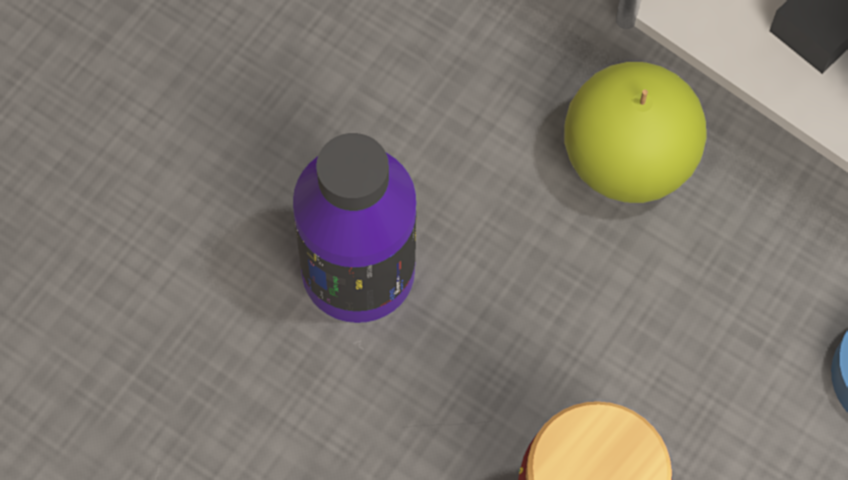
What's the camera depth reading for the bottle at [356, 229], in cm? 81.3 cm
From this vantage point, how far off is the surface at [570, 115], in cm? 89.2 cm
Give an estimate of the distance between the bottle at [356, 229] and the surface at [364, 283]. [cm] 4.4 cm
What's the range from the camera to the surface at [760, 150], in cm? 93.2 cm
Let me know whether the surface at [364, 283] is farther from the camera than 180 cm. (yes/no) no
